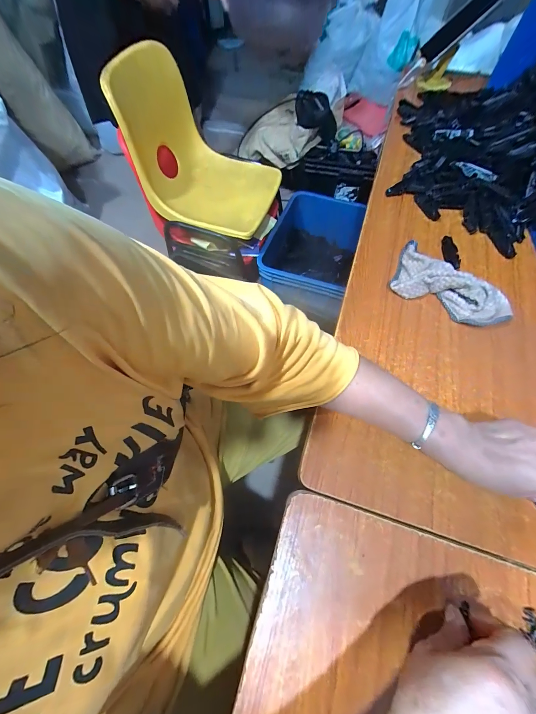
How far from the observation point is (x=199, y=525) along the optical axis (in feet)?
1.15

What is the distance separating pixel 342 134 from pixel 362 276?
43.65 inches

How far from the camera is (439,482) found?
33.0 centimetres

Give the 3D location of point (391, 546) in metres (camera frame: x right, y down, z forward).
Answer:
(0.137, 0.211, 0.305)

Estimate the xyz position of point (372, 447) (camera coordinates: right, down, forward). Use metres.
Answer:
(0.134, 0.116, 0.351)

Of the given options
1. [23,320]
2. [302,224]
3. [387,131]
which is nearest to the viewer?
[23,320]

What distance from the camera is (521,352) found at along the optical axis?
41.5cm

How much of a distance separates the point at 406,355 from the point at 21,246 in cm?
43.0

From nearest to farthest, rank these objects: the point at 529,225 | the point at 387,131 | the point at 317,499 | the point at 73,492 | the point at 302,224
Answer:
the point at 73,492 → the point at 317,499 → the point at 529,225 → the point at 387,131 → the point at 302,224

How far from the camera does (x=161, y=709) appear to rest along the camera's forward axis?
0.31 m

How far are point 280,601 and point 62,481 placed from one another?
0.831 feet

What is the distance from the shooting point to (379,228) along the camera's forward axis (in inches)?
21.23

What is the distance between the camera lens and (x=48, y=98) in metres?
1.51

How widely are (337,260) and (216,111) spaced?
5.315ft

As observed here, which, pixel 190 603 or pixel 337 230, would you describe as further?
pixel 337 230

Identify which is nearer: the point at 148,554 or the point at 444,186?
the point at 148,554

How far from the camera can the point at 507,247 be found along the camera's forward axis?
1.661ft

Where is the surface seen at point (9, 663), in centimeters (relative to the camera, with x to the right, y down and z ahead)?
(-14.9, 17.7, 15.8)

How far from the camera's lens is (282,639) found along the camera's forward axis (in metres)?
0.28

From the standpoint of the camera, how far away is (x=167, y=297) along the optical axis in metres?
0.18

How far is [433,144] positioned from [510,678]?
868 millimetres

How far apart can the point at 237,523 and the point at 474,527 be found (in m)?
0.66

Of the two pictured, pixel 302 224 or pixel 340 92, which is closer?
pixel 302 224
